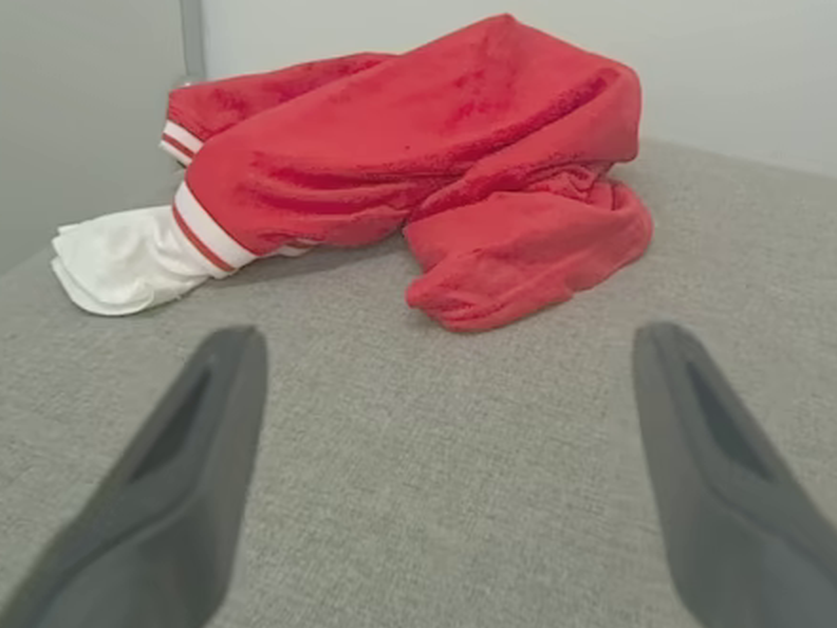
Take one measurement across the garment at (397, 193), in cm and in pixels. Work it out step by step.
Actual span ≈ 24.8 cm
Edge pixels: (54, 269), (635, 141)
Apparent span = √((635 − 54)² + (269 − 141)²) = 595 px
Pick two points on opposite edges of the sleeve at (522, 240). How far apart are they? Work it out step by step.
Actual span ≈ 4.7 cm
Edge pixels: (507, 192), (544, 307)
Apparent span = √((544 − 507)² + (307 − 192)²) = 121 px
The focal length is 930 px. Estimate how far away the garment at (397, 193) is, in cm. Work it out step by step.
Distance from the camera = focal length × actual span ÷ apparent span = 930 × 24.8 ÷ 595 = 38.8 cm
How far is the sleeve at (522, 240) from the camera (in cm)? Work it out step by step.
Distance from the camera = focal length × actual span ÷ apparent span = 930 × 4.7 ÷ 121 = 36.1 cm
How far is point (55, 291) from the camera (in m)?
0.374
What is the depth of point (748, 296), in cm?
38.0
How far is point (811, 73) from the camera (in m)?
0.698
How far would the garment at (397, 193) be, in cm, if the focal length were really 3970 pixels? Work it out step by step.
Distance from the camera = focal length × actual span ÷ apparent span = 3970 × 24.8 ÷ 595 = 165.5 cm
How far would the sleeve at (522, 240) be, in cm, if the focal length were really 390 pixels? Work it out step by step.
Distance from the camera = focal length × actual span ÷ apparent span = 390 × 4.7 ÷ 121 = 15.1 cm
